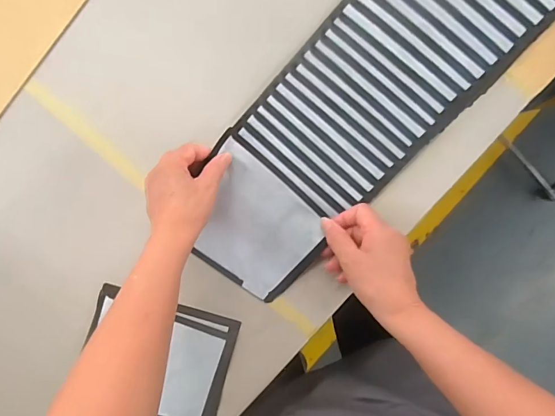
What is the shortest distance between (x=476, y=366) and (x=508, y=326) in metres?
1.107

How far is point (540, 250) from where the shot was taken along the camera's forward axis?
1.220 m

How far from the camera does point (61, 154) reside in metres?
0.501

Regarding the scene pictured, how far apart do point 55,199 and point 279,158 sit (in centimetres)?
28.9

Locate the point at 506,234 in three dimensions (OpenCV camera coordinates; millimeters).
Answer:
(647, 74, 1238)

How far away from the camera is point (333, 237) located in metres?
0.450

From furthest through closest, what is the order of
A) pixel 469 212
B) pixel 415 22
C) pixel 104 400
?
1. pixel 469 212
2. pixel 415 22
3. pixel 104 400

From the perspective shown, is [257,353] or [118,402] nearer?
[118,402]

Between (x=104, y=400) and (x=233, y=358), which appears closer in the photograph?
(x=104, y=400)

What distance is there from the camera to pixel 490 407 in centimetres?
33.9

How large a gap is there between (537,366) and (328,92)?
1.280 meters

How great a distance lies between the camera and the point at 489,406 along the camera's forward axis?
0.340 m

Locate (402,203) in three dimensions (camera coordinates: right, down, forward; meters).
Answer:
(0.136, -0.005, 0.472)

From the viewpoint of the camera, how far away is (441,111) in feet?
1.531

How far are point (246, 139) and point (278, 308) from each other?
0.658 feet

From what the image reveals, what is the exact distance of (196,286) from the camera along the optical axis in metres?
0.489

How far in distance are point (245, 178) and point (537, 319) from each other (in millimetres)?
1188

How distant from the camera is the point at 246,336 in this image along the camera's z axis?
501mm

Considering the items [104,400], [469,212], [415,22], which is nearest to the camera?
[104,400]

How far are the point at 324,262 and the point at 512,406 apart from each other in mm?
218

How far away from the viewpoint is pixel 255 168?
47.6 centimetres

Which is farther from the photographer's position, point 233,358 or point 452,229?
point 452,229

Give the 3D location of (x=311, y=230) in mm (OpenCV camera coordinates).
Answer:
(37, 26, 478)
